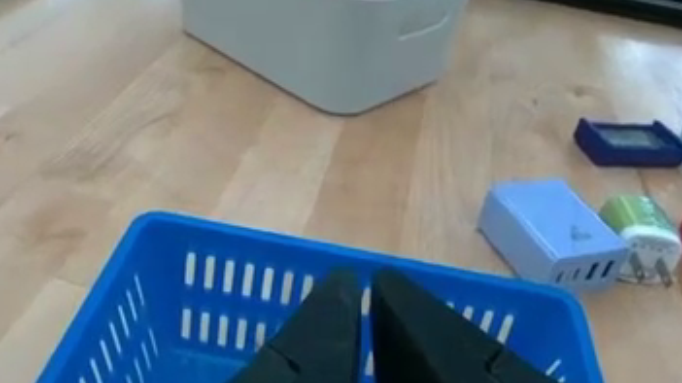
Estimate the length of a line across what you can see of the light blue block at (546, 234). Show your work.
Physical size ≈ 6.9 cm
Opposite edges: (497, 185), (599, 286)
Size in pixels = √((599 - 497)² + (286 - 185)²) = 144 px
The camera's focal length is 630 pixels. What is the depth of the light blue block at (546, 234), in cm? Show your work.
Depth = focal length · physical size / size in pixels = 630 · 6.9 / 144 = 30.2 cm
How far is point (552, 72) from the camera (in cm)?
53.3
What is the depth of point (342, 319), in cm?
8.3
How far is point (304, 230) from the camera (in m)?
0.32
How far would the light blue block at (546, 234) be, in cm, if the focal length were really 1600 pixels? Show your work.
Depth = focal length · physical size / size in pixels = 1600 · 6.9 / 144 = 76.7 cm
